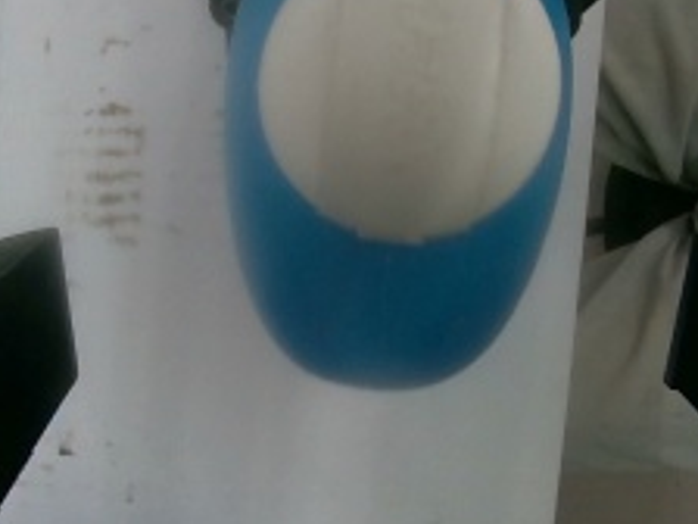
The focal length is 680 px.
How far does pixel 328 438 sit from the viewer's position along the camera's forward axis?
13.82 inches

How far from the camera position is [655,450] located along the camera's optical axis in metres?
0.484

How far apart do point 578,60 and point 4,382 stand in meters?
0.316

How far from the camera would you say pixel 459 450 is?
35.2cm

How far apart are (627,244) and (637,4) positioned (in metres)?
0.181

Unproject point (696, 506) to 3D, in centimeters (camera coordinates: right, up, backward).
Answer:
(52.4, -37.0, -107.0)

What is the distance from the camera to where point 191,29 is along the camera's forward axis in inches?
12.95

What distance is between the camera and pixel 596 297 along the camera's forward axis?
50.8 cm

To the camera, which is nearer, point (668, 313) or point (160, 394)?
point (160, 394)

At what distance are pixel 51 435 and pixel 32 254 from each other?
301 millimetres

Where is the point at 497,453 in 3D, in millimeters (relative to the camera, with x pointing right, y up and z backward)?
(74, -97, -353)

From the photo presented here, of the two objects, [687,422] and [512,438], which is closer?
[512,438]

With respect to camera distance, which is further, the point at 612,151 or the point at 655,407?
the point at 612,151

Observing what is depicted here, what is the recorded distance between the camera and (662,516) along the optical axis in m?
1.071

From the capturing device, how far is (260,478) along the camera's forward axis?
353 millimetres

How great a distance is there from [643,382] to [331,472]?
242 mm

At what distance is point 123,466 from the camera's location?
0.352 metres
